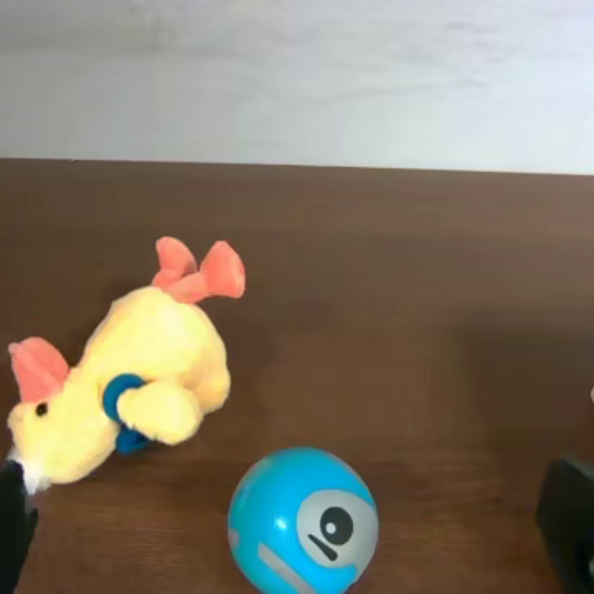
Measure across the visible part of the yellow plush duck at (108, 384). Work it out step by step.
Physical span: about 13.2 cm
Edges: (13, 452), (243, 289)
Span in the image = sqrt((243 - 13)^2 + (452 - 289)^2) = 282 px
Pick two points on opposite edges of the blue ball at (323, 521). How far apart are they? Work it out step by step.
Physical span: about 5.5 cm
Edges: (228, 521), (377, 521)
Span in the image = 377 - 228 = 149 px
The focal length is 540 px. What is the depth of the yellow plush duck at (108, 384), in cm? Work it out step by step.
Distance = focal length * physical span / span in the image = 540 * 13.2 / 282 = 25.3 cm
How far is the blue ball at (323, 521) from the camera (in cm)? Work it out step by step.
Distance = focal length * physical span / span in the image = 540 * 5.5 / 149 = 19.9 cm
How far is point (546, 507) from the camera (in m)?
0.094
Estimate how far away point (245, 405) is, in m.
0.306
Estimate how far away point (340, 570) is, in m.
0.187
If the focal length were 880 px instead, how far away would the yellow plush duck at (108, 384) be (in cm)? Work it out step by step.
Distance = focal length * physical span / span in the image = 880 * 13.2 / 282 = 41.2 cm
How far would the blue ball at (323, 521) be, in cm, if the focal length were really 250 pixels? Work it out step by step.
Distance = focal length * physical span / span in the image = 250 * 5.5 / 149 = 9.2 cm
